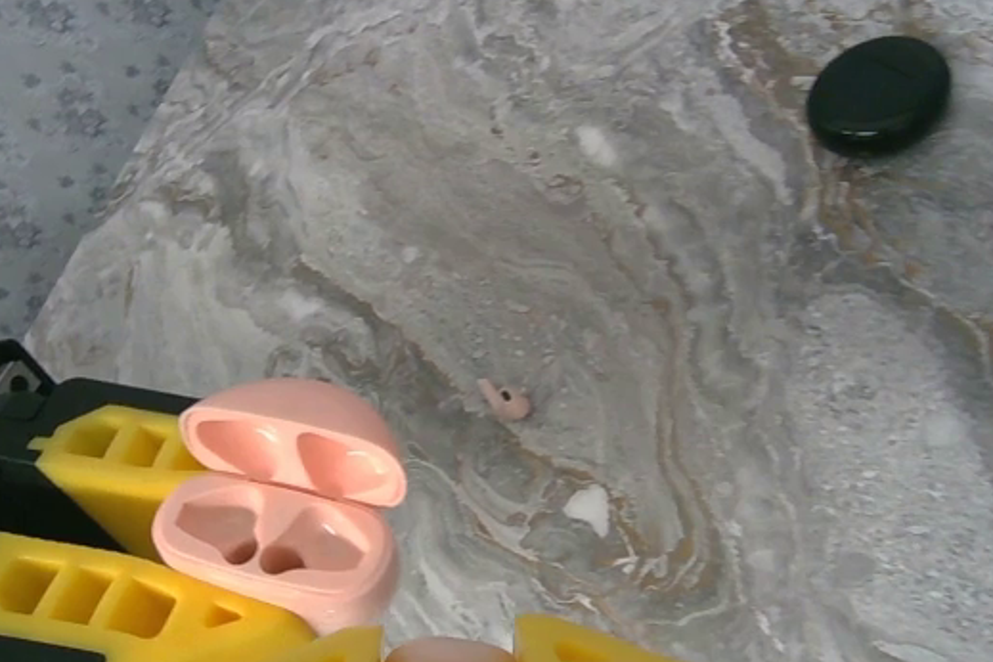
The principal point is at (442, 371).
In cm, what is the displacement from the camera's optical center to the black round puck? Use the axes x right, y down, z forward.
[16.5, -10.4, 27.9]

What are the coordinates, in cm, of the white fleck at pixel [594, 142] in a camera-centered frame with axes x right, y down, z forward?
[7.5, -11.4, 37.0]

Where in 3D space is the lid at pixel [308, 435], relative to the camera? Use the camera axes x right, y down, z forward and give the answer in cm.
[-2.6, 1.2, 14.5]

